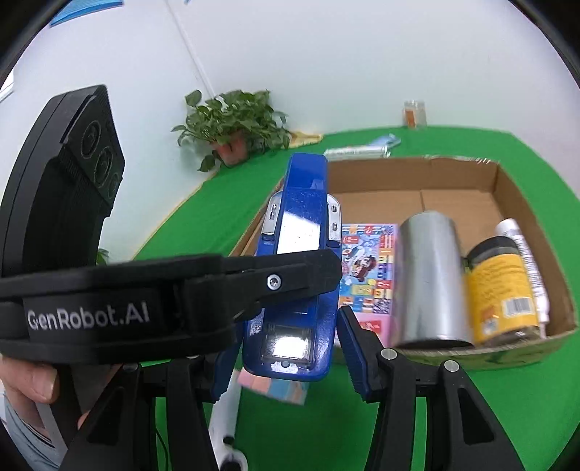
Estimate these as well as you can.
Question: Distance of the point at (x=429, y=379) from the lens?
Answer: About 5.9 cm

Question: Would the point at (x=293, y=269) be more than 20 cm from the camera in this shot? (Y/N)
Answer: N

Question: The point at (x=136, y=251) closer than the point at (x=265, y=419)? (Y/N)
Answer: N

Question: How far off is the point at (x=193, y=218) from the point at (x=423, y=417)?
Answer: About 78.7 cm

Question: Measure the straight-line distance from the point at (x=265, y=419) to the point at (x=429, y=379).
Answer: About 25.0 cm

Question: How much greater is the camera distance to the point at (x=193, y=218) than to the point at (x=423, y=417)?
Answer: About 56.5 cm

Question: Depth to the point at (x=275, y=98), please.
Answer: About 90.3 cm

